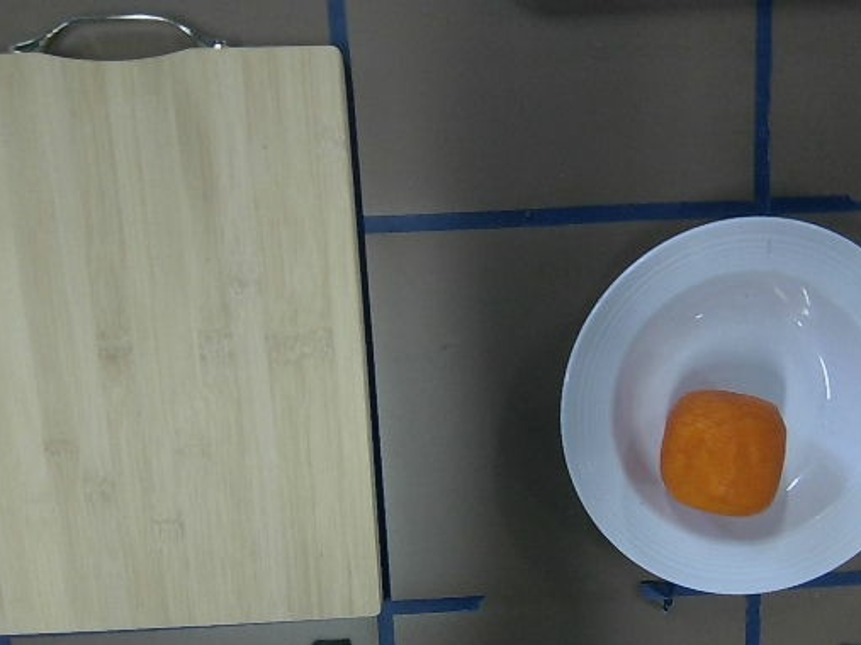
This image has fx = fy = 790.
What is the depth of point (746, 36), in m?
0.448
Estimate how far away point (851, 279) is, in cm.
44.8
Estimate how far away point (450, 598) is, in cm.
50.4
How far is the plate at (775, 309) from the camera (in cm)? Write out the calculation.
True span: about 22.3 cm
Edge pixels: (748, 218), (748, 593)
Apparent span = 593 - 218 = 375 px
Distance from the camera = focal length * true span / apparent span = 790 * 22.3 / 375 = 47.0 cm
